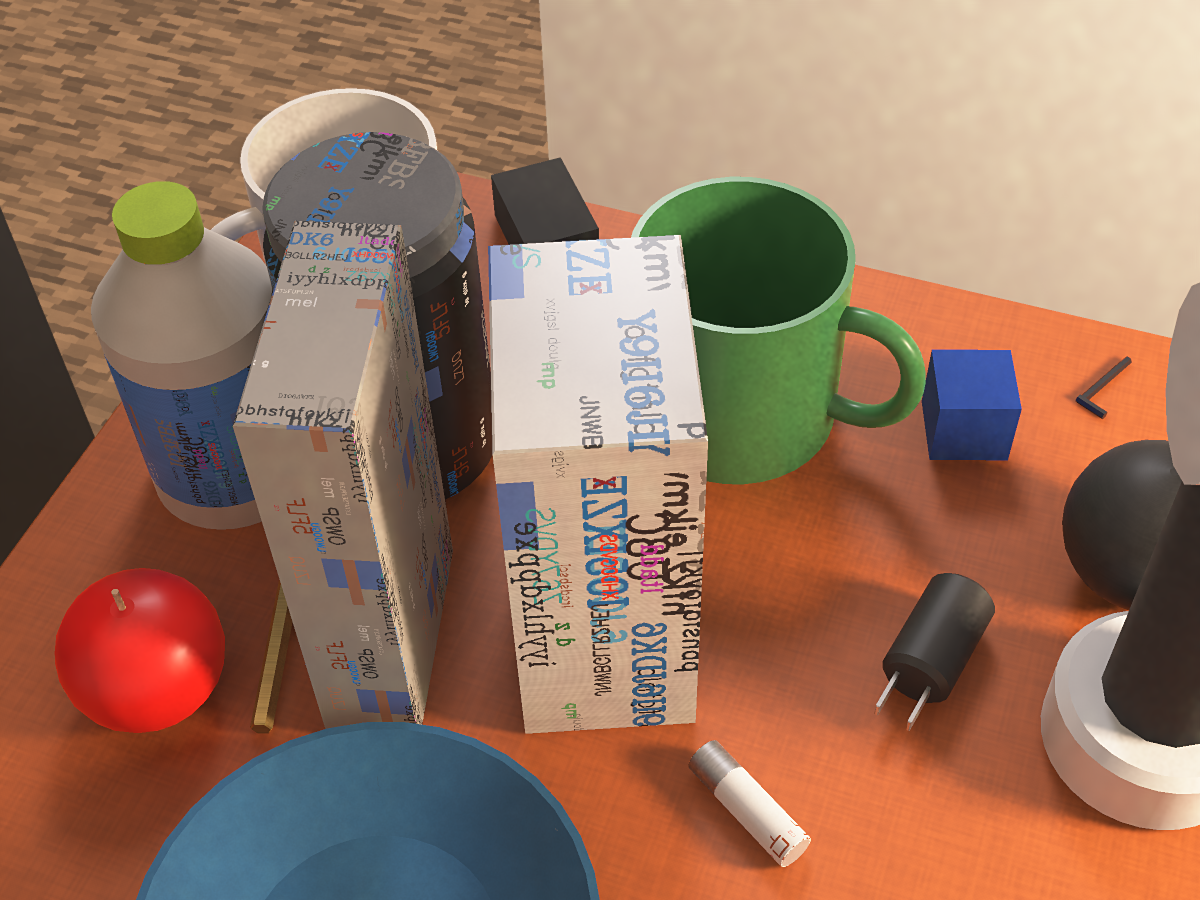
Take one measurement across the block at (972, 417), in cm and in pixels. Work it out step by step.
Real size ≈ 4.6 cm
Edges: (972, 350), (972, 459)
Size in the image = 459 − 350 = 109 px
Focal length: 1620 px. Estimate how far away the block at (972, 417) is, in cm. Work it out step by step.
Distance from the camera = focal length × real size / size in the image = 1620 × 4.6 / 109 = 68.4 cm
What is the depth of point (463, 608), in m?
0.64
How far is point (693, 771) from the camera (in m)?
0.59
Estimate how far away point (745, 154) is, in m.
1.16
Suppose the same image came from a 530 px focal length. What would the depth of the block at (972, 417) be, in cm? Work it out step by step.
Distance from the camera = focal length × real size / size in the image = 530 × 4.6 / 109 = 22.4 cm
